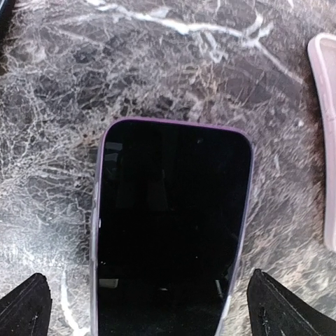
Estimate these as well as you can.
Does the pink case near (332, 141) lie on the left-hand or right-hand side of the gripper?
right

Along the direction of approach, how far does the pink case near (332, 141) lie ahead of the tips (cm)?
5.2 cm

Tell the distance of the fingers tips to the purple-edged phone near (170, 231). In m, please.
0.029 m

